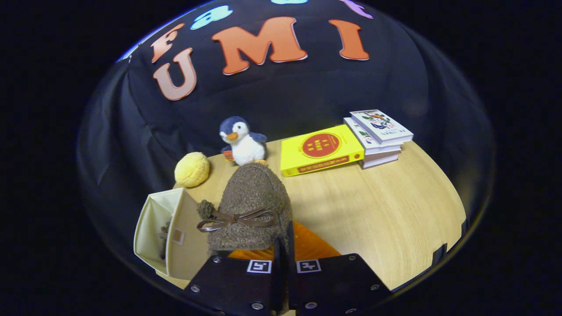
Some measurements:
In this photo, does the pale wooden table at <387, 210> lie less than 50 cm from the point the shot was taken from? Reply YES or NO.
YES
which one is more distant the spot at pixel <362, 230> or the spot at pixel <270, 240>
spot at pixel <362, 230>
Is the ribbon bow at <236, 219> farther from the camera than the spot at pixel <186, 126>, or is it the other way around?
spot at pixel <186, 126>
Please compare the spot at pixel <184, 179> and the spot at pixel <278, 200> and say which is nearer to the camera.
spot at pixel <278, 200>
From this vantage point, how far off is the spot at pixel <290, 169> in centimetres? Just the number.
44.3
